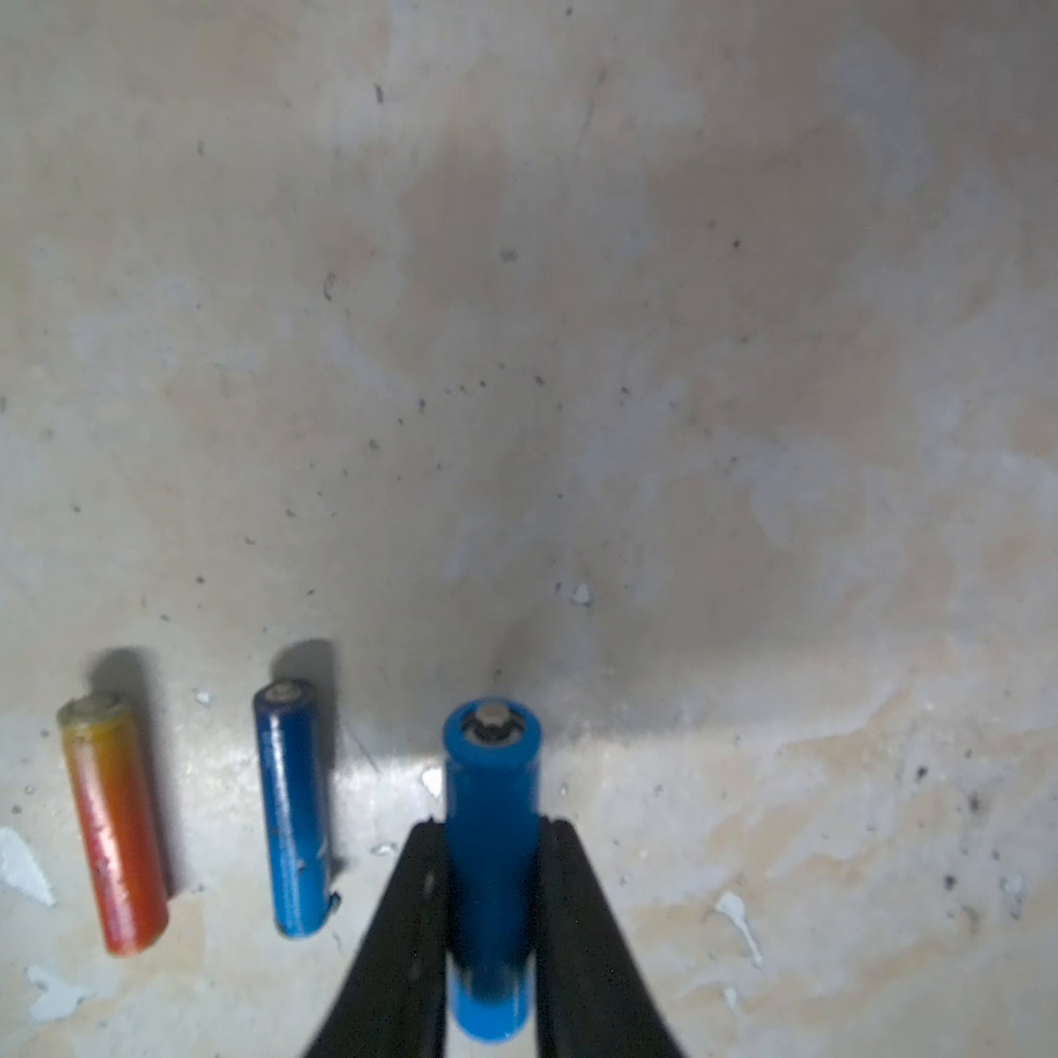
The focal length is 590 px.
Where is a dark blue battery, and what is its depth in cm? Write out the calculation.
Position in the image: (294, 806)
Endpoints: (282, 678), (308, 935)
Span in the image = sqrt((308 - 282)^2 + (935 - 678)^2) = 258 px
True span ≈ 4.4 cm
Distance = focal length * true span / span in the image = 590 * 4.4 / 258 = 10.1 cm
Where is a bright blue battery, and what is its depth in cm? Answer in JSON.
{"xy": [491, 768], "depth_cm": 7.6}
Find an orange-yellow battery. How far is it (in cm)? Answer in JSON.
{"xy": [115, 821], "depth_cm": 9.7}
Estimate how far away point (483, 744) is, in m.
0.080
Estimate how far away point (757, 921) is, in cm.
12.7
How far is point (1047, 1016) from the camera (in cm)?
14.2
